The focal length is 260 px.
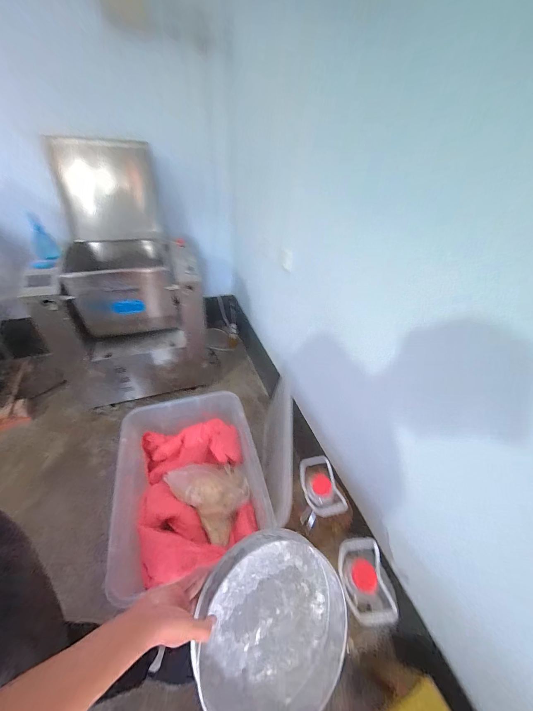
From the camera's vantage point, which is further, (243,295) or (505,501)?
(243,295)

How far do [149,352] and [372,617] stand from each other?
146.0 cm

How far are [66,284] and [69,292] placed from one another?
2.27 inches

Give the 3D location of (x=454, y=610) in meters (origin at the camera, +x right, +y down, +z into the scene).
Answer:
(0.548, 0.745, 0.767)

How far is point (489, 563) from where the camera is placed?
2.512 feet

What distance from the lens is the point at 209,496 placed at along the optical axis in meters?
1.001

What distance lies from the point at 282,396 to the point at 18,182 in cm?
182.2

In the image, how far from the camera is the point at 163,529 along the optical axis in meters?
0.968

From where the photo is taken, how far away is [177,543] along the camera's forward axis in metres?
0.912

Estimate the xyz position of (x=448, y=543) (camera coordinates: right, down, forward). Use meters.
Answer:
(0.581, 0.598, 0.836)

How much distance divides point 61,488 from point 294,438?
49.76 inches

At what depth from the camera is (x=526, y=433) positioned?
2.564ft

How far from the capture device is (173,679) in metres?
0.841

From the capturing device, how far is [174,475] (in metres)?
1.082

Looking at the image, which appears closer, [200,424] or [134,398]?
[200,424]

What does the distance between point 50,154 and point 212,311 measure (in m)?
1.311

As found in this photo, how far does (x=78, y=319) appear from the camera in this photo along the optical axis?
4.210 ft

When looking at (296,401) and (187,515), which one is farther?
(296,401)

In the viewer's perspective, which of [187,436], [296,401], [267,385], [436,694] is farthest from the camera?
[267,385]

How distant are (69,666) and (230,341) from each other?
1.969 m

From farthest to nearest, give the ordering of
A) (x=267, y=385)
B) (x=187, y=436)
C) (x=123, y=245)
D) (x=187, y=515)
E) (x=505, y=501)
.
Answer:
1. (x=267, y=385)
2. (x=123, y=245)
3. (x=187, y=436)
4. (x=187, y=515)
5. (x=505, y=501)

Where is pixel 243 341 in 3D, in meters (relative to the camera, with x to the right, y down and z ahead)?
(-0.193, -0.114, 2.163)

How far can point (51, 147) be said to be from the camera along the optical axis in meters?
1.426
